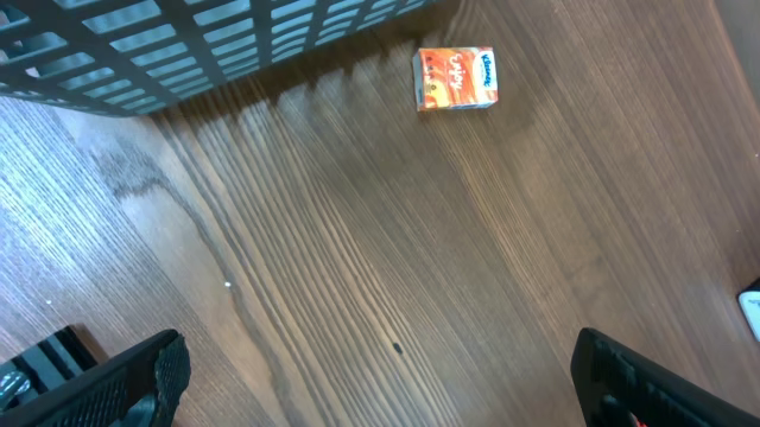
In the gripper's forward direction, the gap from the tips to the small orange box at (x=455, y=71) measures 29.6 cm.
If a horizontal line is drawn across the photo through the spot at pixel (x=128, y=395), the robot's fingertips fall above it.
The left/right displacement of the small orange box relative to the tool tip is 6.7 cm to the right.
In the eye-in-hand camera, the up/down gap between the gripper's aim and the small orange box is 3.5 cm up.
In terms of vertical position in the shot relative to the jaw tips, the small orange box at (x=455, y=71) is further up.
